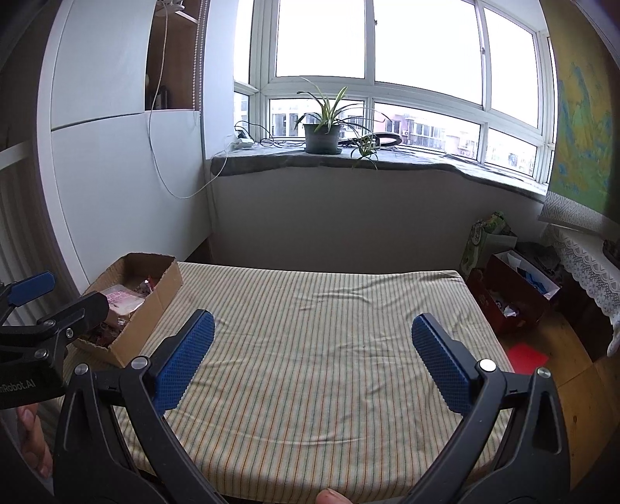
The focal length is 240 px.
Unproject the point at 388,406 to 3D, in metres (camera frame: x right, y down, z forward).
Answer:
(0.097, 0.203, 0.240)

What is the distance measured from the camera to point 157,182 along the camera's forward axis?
0.582m

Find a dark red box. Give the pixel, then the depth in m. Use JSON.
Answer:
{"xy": [512, 294], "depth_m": 0.597}

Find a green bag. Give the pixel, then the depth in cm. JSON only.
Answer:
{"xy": [484, 237], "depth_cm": 74.2}

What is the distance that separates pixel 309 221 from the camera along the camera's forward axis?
88.0 centimetres

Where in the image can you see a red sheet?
[527,358]

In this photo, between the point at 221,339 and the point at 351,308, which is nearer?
the point at 221,339

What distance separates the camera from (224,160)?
81.0 centimetres

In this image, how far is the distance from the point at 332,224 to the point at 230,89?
79.2cm

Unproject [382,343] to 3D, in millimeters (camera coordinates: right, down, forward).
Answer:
(110, 152, 336)

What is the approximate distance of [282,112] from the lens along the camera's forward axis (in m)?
1.399

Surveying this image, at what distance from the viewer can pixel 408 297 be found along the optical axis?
42.7cm

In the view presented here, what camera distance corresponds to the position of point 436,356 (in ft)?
0.261

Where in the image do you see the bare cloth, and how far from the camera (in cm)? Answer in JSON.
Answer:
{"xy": [310, 373], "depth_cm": 29.3}

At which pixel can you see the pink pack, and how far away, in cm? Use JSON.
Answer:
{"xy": [122, 298], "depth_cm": 30.5}

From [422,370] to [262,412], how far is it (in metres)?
0.227

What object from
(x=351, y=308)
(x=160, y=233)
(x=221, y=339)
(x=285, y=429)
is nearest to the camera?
(x=285, y=429)

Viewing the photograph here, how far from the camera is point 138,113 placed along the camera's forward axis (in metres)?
0.431

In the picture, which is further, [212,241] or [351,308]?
[212,241]

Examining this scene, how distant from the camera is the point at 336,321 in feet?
1.252

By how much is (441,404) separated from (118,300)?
514 mm

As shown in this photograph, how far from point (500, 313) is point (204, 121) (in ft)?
4.130
